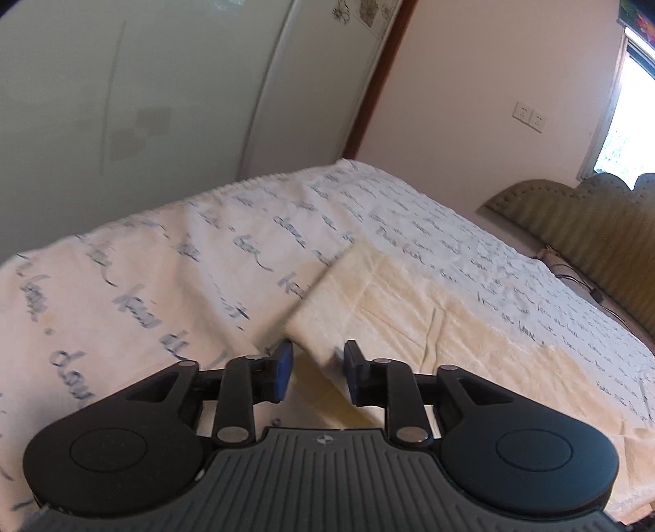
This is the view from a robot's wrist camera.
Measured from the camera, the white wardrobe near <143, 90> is 43.6 cm away.
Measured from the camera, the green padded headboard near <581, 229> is 110.2 cm away.
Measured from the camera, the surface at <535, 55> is 92.5 cm away.
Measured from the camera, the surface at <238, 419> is 6.7 cm away.
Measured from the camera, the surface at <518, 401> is 6.6 cm away.
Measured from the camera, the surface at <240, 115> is 72.9 cm away.
